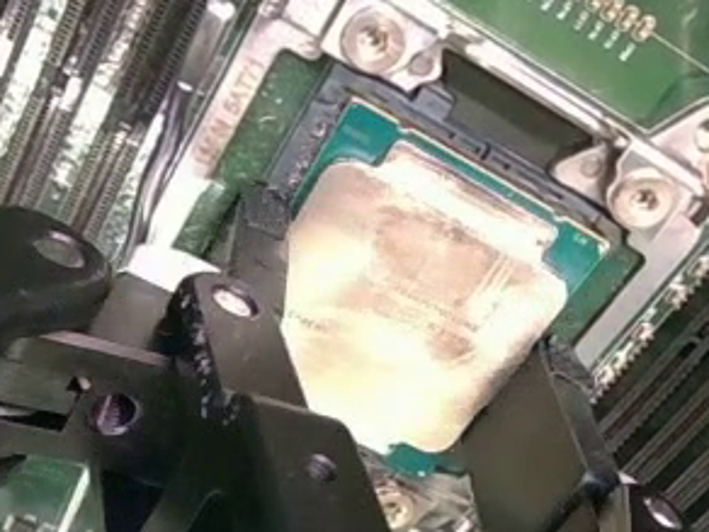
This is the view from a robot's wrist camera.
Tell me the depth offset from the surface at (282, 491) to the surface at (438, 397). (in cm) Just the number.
7.0
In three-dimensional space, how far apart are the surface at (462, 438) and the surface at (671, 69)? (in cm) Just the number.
6.4
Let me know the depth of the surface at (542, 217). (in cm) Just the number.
14.4
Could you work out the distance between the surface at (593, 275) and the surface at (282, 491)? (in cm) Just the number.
8.8
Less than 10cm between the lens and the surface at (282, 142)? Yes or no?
no
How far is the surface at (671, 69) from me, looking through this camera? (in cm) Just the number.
14.0
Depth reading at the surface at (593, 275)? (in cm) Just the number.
15.4
